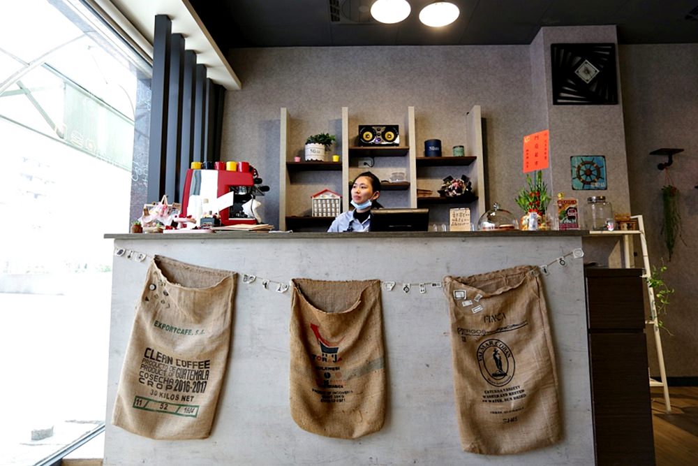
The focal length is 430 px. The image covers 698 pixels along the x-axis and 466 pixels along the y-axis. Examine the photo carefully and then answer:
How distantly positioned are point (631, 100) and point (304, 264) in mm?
3909

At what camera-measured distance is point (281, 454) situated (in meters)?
1.83

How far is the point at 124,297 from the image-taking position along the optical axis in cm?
194

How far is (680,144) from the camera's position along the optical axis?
4062mm

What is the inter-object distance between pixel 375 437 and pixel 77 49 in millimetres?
2772

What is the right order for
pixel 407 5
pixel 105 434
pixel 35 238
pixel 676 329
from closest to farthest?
pixel 105 434
pixel 35 238
pixel 407 5
pixel 676 329

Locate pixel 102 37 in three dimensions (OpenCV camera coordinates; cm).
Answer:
(-166, -131, 288)

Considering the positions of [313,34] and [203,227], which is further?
[313,34]

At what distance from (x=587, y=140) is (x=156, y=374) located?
12.7 feet

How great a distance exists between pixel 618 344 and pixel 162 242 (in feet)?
6.87

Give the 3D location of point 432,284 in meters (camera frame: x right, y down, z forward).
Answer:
(0.37, 0.22, 1.89)

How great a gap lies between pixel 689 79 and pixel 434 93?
96.3 inches

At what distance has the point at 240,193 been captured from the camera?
2625 millimetres

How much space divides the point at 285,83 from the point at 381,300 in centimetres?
299

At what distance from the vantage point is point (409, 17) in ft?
12.3

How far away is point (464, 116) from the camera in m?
4.14

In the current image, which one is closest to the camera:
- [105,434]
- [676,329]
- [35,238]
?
[105,434]

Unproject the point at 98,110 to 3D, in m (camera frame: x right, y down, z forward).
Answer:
(-1.62, -0.79, 2.77)

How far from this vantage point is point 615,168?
381 cm

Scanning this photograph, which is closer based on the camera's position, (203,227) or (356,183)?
(203,227)

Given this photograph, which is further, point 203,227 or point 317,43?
point 317,43

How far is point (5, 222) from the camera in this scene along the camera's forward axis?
2.04 m

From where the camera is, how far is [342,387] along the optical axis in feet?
6.01
